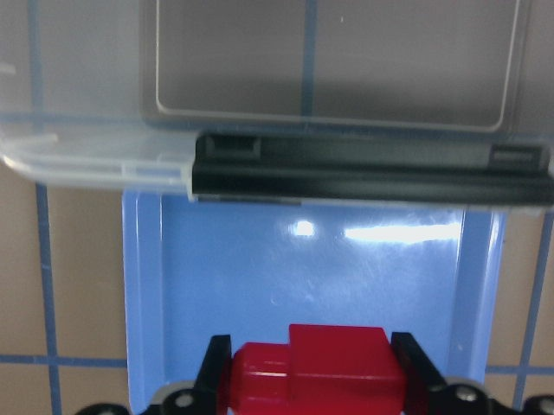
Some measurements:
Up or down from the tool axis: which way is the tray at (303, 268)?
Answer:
down
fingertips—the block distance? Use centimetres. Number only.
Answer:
2.8
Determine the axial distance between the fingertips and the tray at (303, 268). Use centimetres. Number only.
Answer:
21.8
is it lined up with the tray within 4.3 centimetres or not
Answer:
yes
